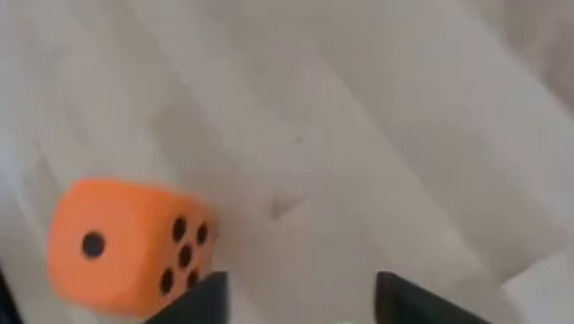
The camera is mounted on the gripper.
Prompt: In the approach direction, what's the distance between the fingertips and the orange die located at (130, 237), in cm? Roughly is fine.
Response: 12

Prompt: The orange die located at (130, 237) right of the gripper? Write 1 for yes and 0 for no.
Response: 0

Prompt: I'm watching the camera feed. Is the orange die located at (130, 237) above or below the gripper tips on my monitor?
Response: above

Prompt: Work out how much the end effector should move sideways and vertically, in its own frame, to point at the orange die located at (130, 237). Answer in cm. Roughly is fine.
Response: left by 8, down by 4

